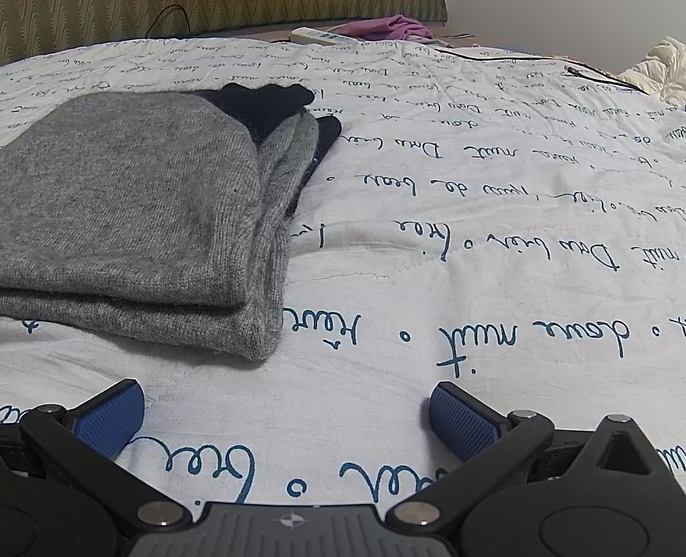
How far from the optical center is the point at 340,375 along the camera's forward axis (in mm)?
146

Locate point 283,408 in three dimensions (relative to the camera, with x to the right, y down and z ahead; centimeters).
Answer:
(-1.8, 4.1, 13.3)

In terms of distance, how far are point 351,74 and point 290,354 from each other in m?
0.44

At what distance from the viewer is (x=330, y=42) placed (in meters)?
0.87

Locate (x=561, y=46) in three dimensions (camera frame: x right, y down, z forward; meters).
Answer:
(1.010, -1.028, 1.580)

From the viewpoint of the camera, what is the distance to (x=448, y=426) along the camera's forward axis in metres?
0.12

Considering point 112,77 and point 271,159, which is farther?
point 112,77

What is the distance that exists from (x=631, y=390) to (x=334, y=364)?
0.12m

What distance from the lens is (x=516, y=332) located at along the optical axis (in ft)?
0.54

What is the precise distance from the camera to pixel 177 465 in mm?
112

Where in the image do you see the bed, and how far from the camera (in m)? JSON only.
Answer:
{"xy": [471, 254], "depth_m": 0.206}

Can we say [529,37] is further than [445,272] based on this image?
Yes

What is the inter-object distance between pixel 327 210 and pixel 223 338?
4.22 inches

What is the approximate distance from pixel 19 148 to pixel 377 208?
227 millimetres

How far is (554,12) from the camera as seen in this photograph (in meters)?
1.52

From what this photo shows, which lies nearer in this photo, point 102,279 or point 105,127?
point 102,279

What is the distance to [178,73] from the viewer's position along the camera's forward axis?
0.47m

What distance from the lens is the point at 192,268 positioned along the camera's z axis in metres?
0.14
